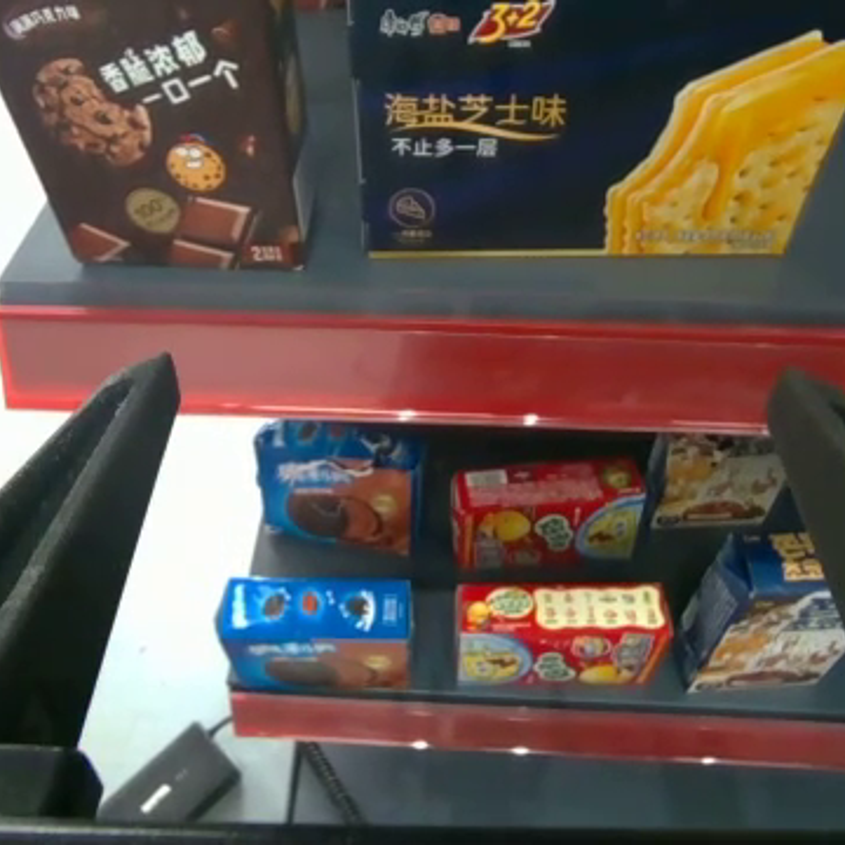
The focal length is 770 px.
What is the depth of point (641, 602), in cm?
53.5
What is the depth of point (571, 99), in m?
0.245
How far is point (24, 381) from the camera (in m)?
0.303
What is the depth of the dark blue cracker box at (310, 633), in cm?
53.5
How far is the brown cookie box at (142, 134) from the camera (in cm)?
25.1
